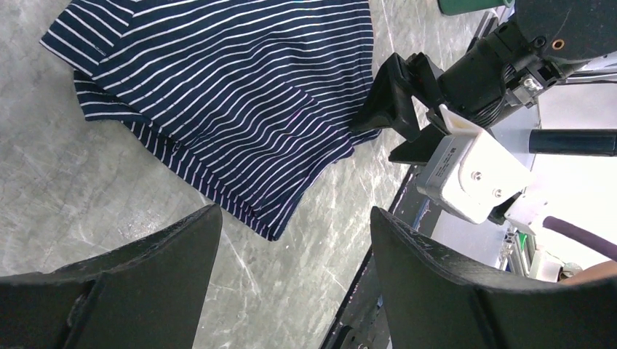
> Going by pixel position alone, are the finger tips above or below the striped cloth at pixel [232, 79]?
below
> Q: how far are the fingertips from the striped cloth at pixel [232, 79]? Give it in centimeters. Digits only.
12.1
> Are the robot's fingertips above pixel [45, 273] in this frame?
yes
